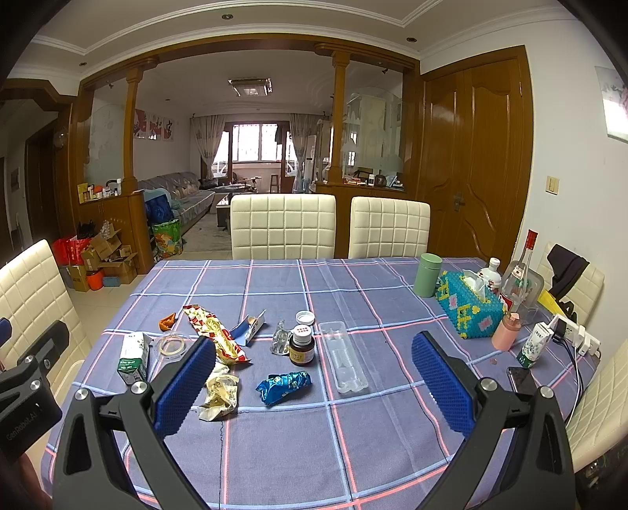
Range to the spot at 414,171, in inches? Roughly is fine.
85
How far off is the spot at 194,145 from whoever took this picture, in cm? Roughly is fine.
499
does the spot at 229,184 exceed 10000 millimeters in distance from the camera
No
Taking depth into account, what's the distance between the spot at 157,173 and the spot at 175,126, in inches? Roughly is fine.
52
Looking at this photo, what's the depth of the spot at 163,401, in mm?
62
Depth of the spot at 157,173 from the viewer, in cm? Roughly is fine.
372
